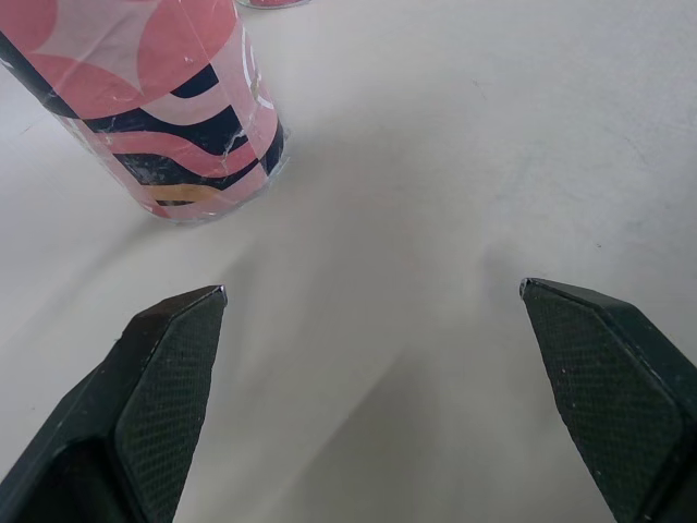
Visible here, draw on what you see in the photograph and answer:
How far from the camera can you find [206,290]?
0.10 meters

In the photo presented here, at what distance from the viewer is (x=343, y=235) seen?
14.5cm

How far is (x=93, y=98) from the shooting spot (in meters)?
0.11

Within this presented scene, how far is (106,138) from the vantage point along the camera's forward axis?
119mm

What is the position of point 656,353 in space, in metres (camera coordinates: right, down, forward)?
(0.046, 0.014, 0.064)

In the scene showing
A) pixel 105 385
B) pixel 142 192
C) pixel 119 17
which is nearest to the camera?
pixel 105 385

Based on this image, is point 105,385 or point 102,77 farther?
point 102,77

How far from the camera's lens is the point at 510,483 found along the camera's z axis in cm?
9.4

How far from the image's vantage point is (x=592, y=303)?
2.97 inches

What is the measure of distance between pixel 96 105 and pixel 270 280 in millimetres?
68

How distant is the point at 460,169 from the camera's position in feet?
0.50

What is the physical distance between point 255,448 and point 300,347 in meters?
0.03

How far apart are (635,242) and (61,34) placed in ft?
0.52

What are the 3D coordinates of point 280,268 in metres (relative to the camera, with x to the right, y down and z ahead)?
(-0.023, 0.003, 0.141)

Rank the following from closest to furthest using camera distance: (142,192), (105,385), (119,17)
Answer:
(105,385) → (119,17) → (142,192)

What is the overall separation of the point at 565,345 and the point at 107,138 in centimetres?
12.6

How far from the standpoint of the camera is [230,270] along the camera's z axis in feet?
0.47

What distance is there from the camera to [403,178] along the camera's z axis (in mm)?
154

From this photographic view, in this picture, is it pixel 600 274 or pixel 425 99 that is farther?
pixel 425 99

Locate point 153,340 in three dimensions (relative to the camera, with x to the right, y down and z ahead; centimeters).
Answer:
(-3.2, 1.3, 6.8)

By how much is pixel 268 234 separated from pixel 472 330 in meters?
0.07

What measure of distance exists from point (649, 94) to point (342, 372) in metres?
0.15

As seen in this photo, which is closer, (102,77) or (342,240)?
(102,77)
